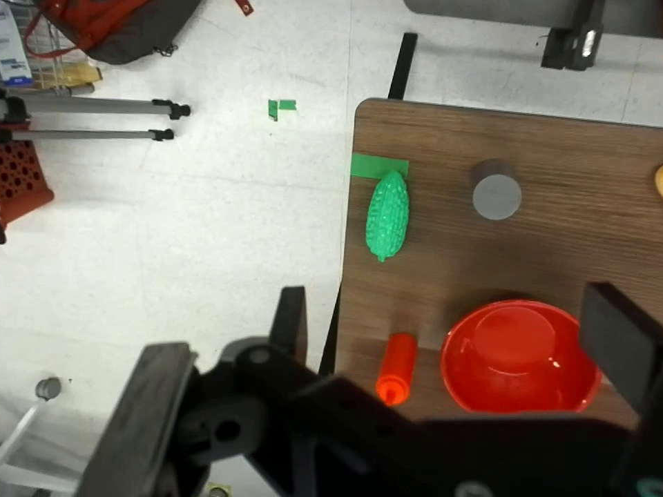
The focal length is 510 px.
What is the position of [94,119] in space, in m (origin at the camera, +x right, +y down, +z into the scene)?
(-0.643, -0.353, 1.418)

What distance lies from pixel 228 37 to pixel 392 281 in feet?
3.030

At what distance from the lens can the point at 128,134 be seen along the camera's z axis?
1268 mm

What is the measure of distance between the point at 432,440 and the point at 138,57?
4.348 feet

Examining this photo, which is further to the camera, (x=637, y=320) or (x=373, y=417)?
(x=637, y=320)

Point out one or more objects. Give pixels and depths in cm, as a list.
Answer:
- red squeeze bottle (398, 368): 54.7 cm

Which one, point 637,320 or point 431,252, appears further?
point 431,252

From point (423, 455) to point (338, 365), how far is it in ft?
1.915

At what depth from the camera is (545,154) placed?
0.487 meters

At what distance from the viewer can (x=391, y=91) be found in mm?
1038

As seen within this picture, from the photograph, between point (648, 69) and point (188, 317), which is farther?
point (188, 317)

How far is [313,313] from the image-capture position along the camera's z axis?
150.9cm

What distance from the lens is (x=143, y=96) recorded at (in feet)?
4.507

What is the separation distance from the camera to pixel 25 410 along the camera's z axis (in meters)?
2.009

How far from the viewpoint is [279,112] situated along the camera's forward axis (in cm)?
128.6

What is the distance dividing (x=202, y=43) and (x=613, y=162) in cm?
108.0

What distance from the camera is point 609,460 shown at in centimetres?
8.2

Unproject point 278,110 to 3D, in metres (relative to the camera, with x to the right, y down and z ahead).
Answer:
(-0.131, -0.348, 1.282)
